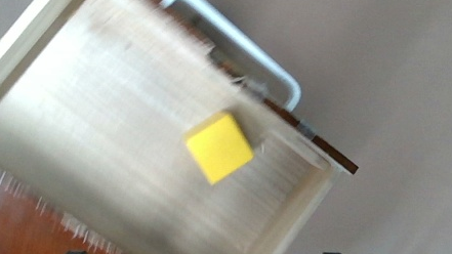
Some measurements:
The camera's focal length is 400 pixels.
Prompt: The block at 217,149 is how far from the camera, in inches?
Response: 15.0 inches

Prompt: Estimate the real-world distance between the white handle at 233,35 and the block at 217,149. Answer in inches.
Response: 4.6 inches

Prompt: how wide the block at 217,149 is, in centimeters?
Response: 5.3 centimeters

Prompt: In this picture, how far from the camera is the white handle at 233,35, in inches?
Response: 16.0 inches

